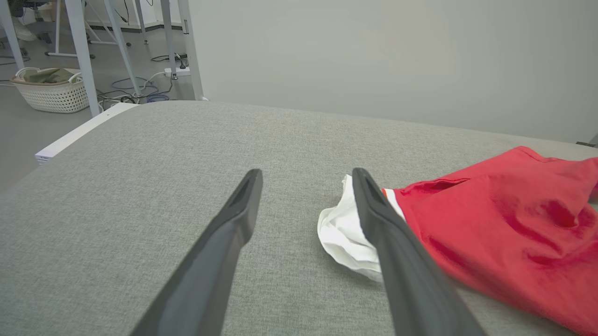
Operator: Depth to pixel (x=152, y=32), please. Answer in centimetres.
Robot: 227.9 centimetres
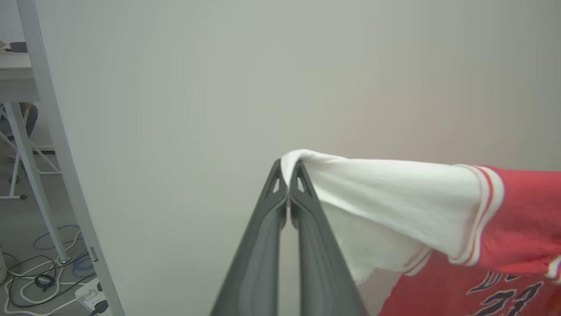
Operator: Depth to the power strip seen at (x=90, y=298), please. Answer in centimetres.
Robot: 69.6 centimetres
